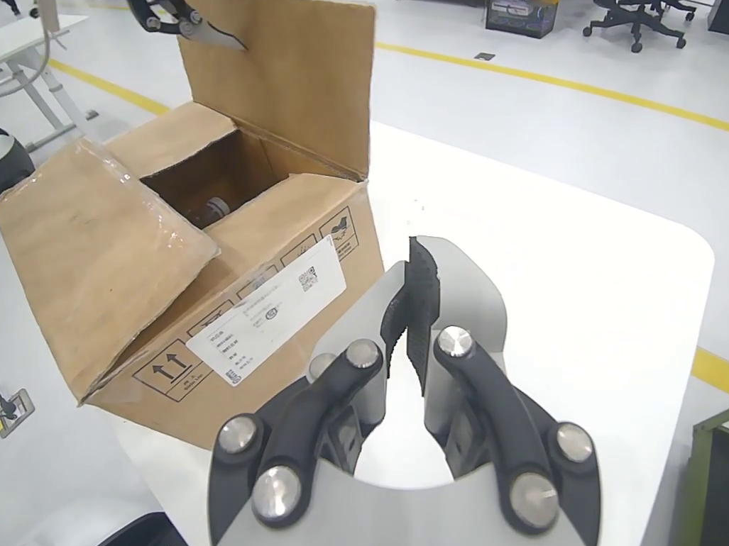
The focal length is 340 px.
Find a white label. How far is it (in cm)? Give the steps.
Pixel: (263, 322)
Endpoints: (209, 365), (340, 265)
Apparent size = √((340 - 209)² + (365 - 265)²) = 165 px
Real size ≈ 12.5 cm
Distance = focal length × real size / apparent size = 340 × 12.5 / 165 = 25.8 cm
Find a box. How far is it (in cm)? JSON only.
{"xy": [118, 269], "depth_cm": 23.8}
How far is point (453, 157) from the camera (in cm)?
56.1
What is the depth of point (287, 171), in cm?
36.2
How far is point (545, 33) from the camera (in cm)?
241.7
